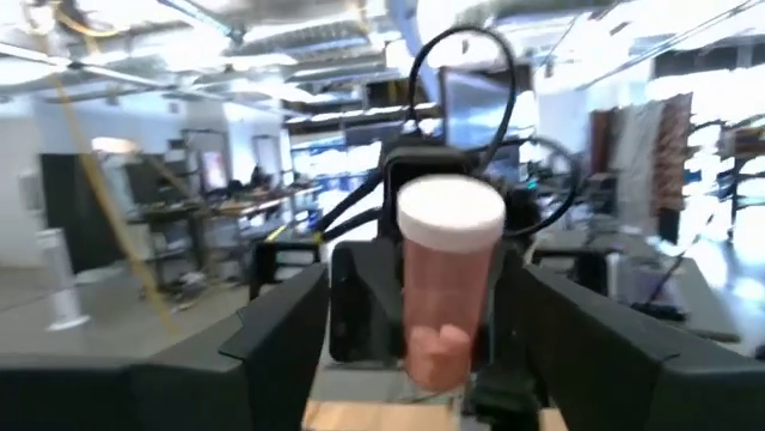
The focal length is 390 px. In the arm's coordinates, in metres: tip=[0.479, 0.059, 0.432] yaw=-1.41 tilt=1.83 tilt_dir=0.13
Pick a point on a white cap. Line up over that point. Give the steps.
White cap: pixel (452, 214)
Going straight down, the gripper lands at: (421, 286)
Error right in the picture ≈ 0.010 m
Error up in the picture ≈ -0.001 m
Picture right, in the arm's axes = (cos(yaw), sin(yaw)) = (cos(-1.41), sin(-1.41)) = (0.160, -0.987)
Picture up, in the arm's axes = (-sin(yaw), cos(yaw)) = (0.987, 0.160)
Move = error right × picture right + error up × picture up = 0.010 × (0.160, -0.987) + (-0.001) × (0.987, 0.160) = (0.001, -0.010) m
Target = tip + move = (0.479, 0.059) + (0.001, -0.010) = (0.480, 0.049) m
Length of the move = √(0.001² + (-0.010)²) = 0.010 m
Lined up to begin with (within 0.02 m)? 0.010 < 0.02, so yes
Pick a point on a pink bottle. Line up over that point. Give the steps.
Pink bottle: pixel (436, 307)
Going straight down, the gripper lands at: (421, 286)
Error right in the picture ≈ 0.004 m
Error up in the picture ≈ 0.006 m, ignoring height (the point only appears below the landing spot because of the viewpoint)
Picture right, in the arm's axes = (cos(yaw), sin(yaw)) = (cos(-1.41), sin(-1.41)) = (0.160, -0.987)
Picture up, in the arm's axes = (-sin(yaw), cos(yaw)) = (0.987, 0.160)
Move = error right × picture right + error up × picture up = 0.004 × (0.160, -0.987) + 0.006 × (0.987, 0.160) = (0.007, -0.003) m
Target = tip + move = (0.479, 0.059) + (0.007, -0.003) = (0.486, 0.056) m
Length of the move = √(0.007² + (-0.003)²) = 0.008 m
Lined up to begin with (within 0.02 m)? 0.008 < 0.02, so yes
